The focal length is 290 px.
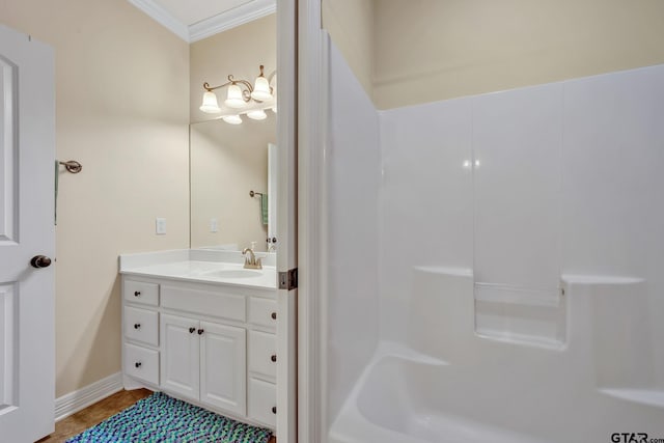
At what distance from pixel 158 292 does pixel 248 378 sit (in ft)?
2.59

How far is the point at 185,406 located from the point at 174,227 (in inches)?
49.0

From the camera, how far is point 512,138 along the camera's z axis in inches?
58.7

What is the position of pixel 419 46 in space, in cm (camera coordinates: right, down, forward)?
(53, -106, 176)

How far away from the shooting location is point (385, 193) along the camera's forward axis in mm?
1722

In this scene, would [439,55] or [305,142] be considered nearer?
[305,142]

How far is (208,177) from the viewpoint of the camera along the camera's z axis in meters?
2.34

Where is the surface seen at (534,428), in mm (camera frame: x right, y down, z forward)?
(923, 944, 1330)

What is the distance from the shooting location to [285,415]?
886 millimetres

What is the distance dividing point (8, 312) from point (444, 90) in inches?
96.6

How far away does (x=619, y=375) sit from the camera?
1264mm

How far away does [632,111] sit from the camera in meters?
1.32

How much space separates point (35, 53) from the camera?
1.41 m

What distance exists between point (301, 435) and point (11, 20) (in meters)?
2.30

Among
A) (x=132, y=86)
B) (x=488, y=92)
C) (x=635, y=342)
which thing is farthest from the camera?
(x=132, y=86)

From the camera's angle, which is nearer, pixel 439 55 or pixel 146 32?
pixel 439 55

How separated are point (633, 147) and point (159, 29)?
298 cm

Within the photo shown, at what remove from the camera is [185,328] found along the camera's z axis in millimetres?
1678

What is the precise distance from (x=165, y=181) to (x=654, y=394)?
297cm

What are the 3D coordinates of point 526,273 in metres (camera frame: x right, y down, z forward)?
(0.97, 0.26, 1.46)

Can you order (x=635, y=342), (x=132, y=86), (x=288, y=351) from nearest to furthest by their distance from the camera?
(x=288, y=351) → (x=635, y=342) → (x=132, y=86)

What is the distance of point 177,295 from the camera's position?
1.70 m

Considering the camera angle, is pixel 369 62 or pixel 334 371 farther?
pixel 369 62
